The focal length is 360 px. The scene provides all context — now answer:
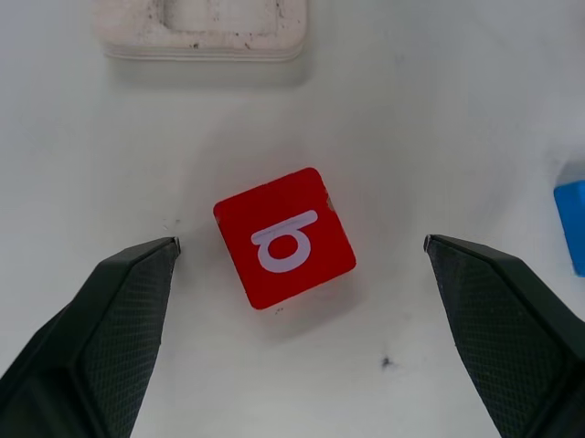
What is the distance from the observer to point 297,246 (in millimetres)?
94

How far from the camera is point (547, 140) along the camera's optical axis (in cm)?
12.4

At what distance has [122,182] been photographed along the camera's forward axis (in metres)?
0.104

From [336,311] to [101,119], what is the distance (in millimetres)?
88

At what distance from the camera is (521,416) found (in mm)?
65

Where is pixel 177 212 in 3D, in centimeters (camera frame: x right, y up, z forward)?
(-3.1, 0.2, 10.6)

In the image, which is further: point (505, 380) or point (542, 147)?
point (542, 147)

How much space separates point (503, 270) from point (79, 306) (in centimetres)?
7.9

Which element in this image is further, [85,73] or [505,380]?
[85,73]

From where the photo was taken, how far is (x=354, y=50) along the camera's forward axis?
11.4 cm

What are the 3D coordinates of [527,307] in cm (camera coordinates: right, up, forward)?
(4.2, -1.6, 6.2)

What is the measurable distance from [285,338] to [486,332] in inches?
2.04

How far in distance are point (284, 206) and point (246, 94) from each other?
0.125 ft

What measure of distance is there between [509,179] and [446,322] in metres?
0.054

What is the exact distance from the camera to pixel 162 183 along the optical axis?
106 mm

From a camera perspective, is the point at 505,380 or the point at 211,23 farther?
the point at 211,23

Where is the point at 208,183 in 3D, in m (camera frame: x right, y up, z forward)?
(-0.023, 0.010, 0.107)

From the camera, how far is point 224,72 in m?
0.107

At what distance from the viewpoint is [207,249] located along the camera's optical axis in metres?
0.106

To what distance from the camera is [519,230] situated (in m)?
0.119

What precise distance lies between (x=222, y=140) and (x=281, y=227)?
0.111 feet
